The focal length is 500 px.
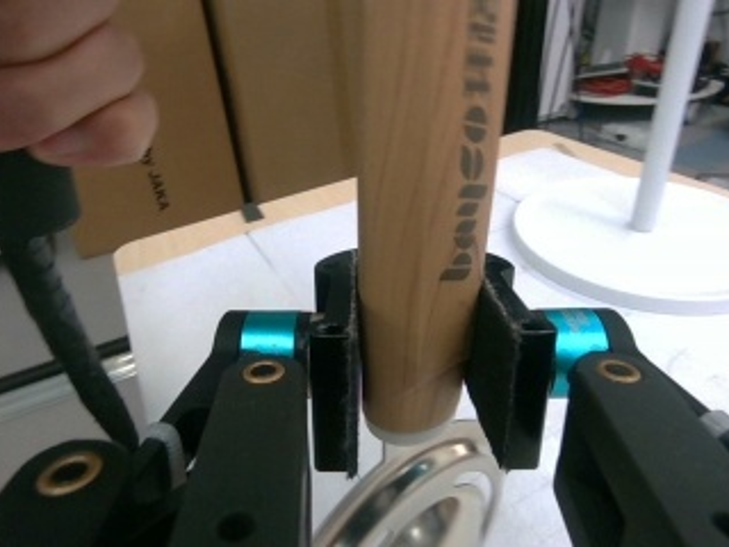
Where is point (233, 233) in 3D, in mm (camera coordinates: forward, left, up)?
(507, 134, 41)

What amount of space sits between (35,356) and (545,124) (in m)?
2.459

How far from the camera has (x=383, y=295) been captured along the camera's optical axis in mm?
92

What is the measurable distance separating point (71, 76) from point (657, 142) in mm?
393

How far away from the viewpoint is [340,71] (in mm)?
1797

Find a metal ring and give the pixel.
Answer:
(411, 502)

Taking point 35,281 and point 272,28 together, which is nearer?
point 35,281

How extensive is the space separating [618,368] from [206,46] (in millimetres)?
1753

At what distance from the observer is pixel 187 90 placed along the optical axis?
62.66 inches

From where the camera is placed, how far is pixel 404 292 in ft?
0.296

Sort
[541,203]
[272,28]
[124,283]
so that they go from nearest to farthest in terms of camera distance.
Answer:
[124,283]
[541,203]
[272,28]

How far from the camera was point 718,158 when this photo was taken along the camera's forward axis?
218.6 cm

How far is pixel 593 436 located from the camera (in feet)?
0.212

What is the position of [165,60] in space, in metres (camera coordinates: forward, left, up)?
(1.518, 0.617, 0.661)

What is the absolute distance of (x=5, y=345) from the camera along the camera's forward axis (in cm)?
146.4

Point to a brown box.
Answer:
(251, 103)

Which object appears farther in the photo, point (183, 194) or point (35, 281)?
point (183, 194)

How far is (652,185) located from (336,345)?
15.66 inches

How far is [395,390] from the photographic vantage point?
9.6 cm
